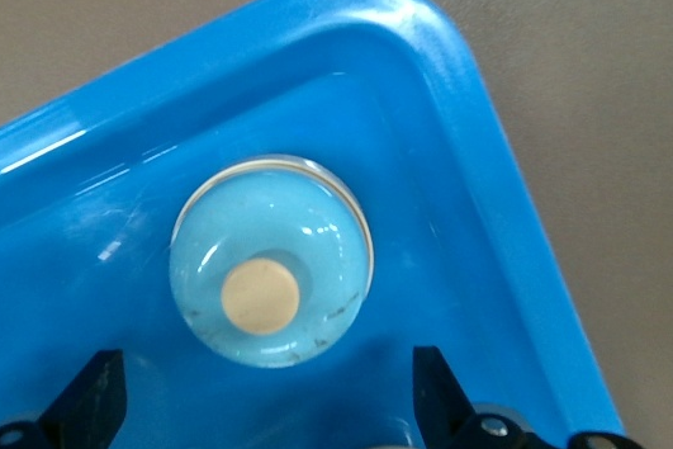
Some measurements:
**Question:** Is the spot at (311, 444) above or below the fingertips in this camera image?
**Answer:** below

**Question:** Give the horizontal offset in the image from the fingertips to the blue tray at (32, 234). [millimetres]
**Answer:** left by 81 mm

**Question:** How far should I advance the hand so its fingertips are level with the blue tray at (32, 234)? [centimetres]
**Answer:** ~0.9 cm

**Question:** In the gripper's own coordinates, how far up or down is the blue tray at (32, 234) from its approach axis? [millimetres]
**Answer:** up by 40 mm

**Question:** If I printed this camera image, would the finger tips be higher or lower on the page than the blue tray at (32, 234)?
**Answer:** lower

